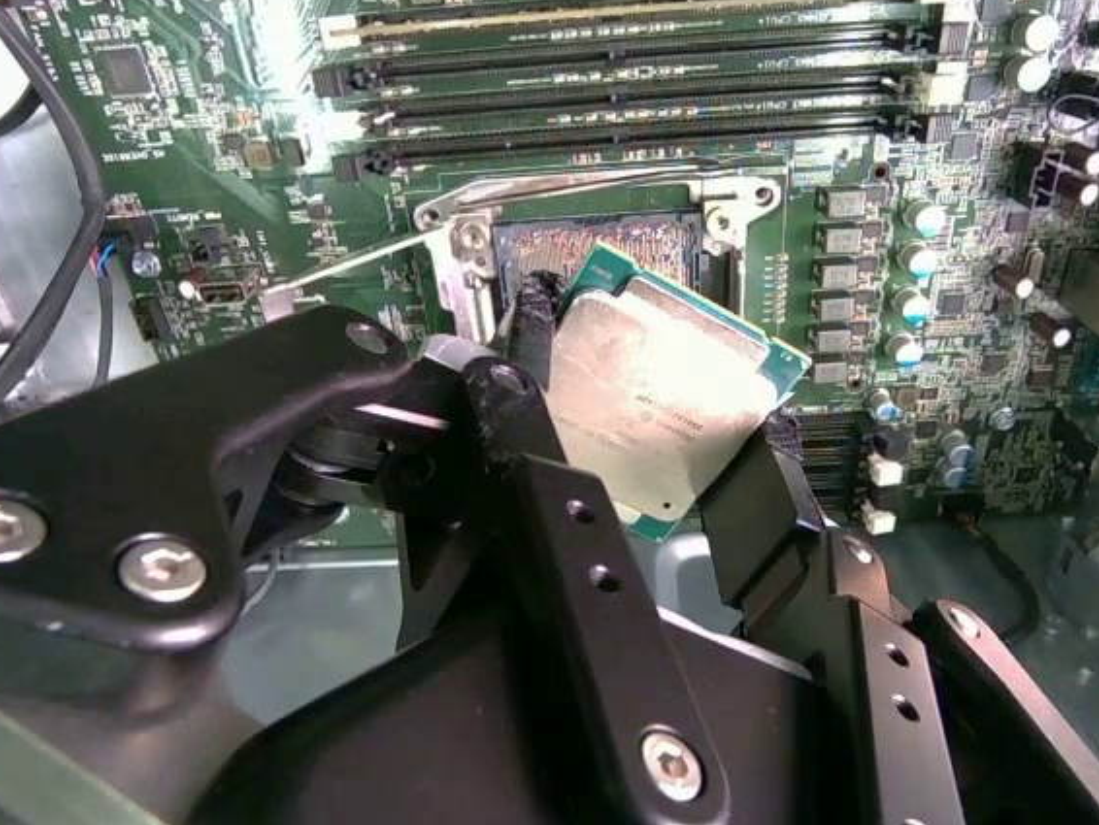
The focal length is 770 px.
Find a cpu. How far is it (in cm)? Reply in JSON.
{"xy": [657, 410], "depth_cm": 14.4}
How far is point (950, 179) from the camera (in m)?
0.211
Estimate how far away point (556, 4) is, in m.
0.189
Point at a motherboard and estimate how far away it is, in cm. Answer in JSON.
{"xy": [294, 90], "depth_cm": 20.1}
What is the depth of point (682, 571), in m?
0.269
